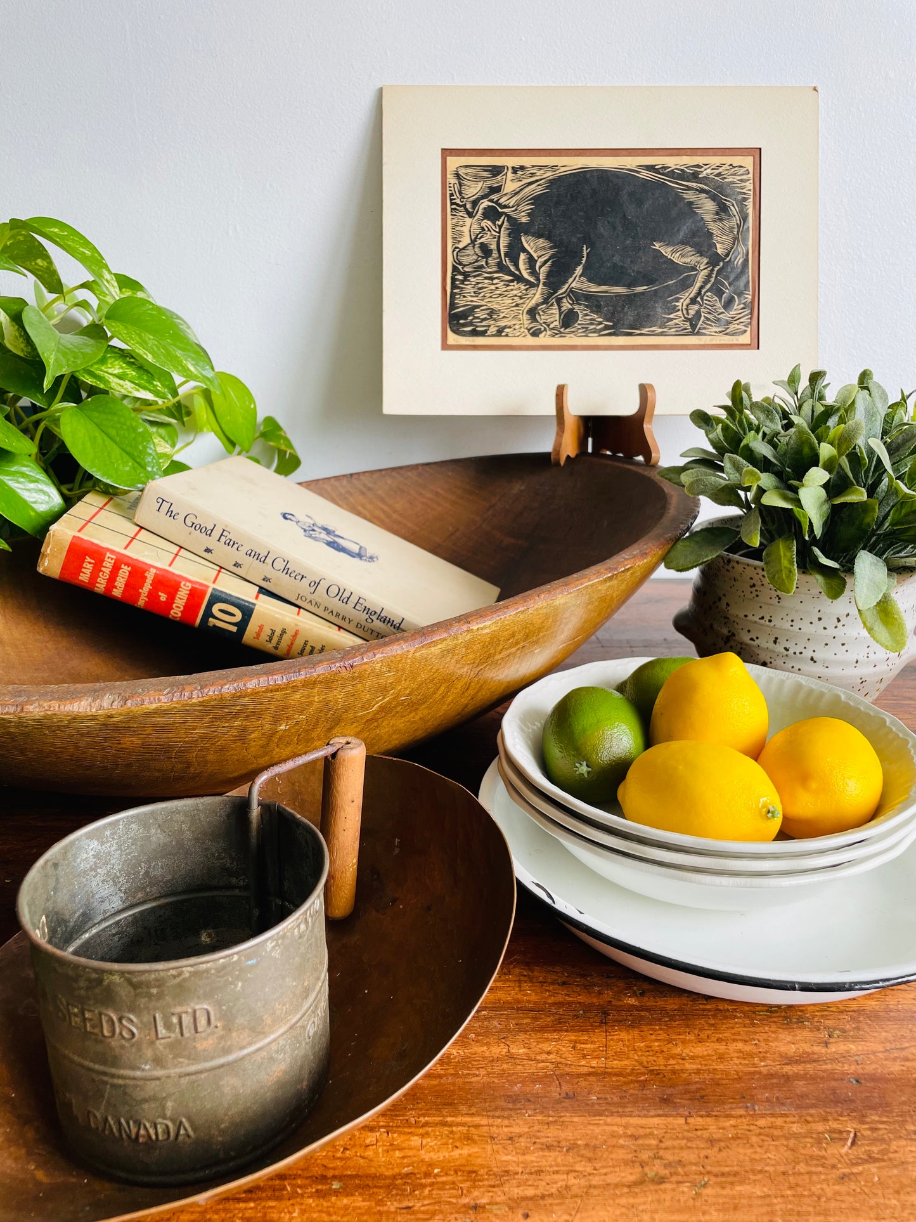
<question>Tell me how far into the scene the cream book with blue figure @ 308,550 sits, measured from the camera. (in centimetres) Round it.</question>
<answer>66 centimetres</answer>
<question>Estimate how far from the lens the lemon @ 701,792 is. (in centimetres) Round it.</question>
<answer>46 centimetres</answer>
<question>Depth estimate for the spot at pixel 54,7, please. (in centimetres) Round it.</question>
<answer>84 centimetres</answer>
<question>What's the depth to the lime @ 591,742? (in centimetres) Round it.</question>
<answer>51 centimetres</answer>
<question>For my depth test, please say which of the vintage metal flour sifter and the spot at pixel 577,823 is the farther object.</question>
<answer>The spot at pixel 577,823</answer>
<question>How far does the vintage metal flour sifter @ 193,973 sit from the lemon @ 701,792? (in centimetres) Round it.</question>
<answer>22 centimetres</answer>
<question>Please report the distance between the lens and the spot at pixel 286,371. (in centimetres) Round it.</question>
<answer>93 centimetres</answer>
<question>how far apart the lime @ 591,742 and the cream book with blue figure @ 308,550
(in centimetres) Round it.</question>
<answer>23 centimetres</answer>
